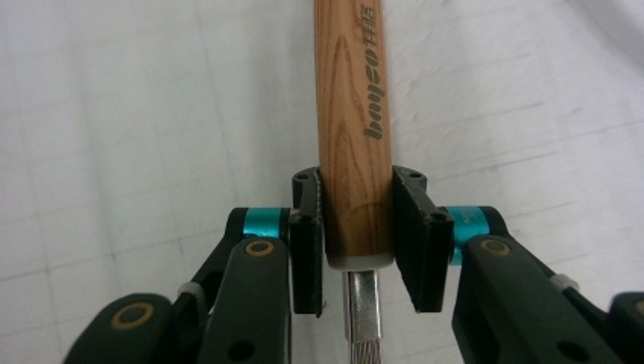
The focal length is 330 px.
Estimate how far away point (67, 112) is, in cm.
11.9
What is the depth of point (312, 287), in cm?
7.0
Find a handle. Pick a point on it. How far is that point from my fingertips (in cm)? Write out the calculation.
Where the fingertips would meet: at (347, 200), depth ≈ 11.2 cm
Handle: at (350, 40), depth ≈ 8.3 cm
Forward = object depth − fingertip depth = 8.3 − 11.2 = -2.9 cm
Right of the fingertips ≈ -0.2 cm
Down from the fingertips ≈ -4.2 cm
Distance = √(forward² + right² + down²) = √((-2.9)² + (-0.2)² + (-4.2)²) = 5.1 cm
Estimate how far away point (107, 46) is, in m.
0.122
